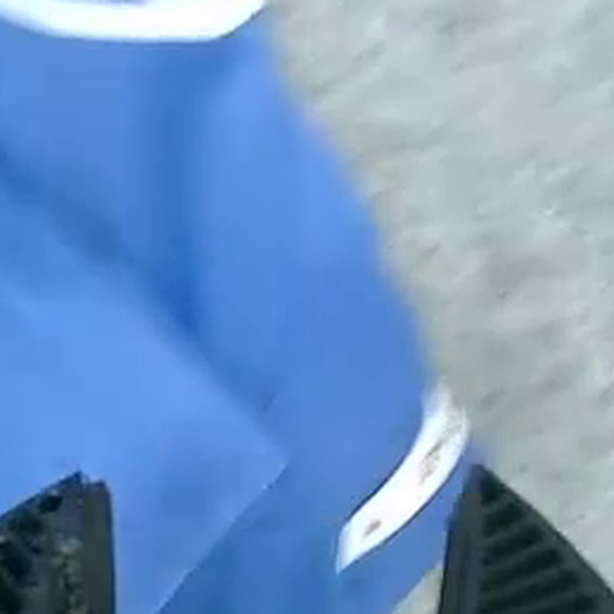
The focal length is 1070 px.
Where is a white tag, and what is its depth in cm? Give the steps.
Position in the image: (406, 484)
Opposite edges: (362, 556), (457, 408)
Apparent size = √((457 - 362)² + (556 - 408)²) = 176 px
Actual size ≈ 3.7 cm
Distance = focal length · actual size / apparent size = 1070 · 3.7 / 176 = 22.5 cm
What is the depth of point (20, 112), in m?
0.178
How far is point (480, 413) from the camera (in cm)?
22.7
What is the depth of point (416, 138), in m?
0.200
